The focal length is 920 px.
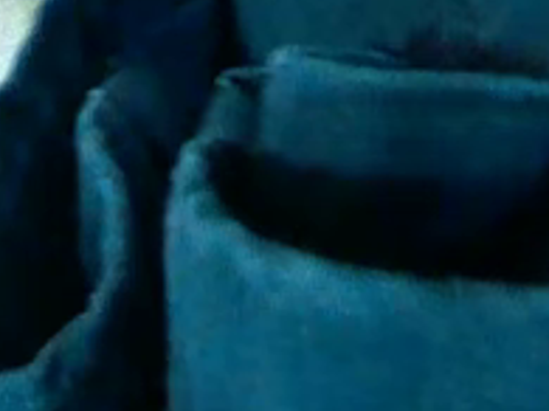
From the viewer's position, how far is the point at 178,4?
116 mm

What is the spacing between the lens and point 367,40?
11.0 centimetres

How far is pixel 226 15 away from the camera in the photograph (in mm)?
117

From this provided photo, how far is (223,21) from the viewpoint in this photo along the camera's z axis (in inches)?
4.61

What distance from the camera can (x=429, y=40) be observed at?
108mm

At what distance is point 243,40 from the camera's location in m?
0.116

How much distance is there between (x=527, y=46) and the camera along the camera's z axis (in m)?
0.107
